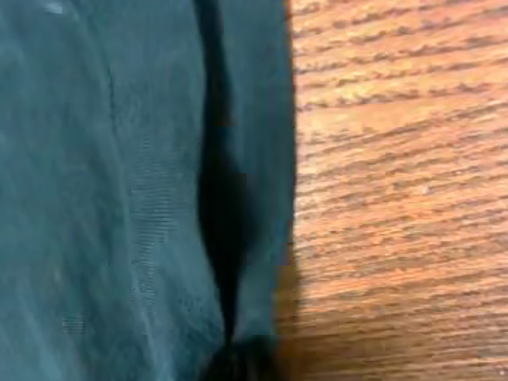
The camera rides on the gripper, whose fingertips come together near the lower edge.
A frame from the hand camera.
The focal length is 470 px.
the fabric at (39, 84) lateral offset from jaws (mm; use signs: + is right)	-42
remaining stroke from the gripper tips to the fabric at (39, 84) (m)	0.026
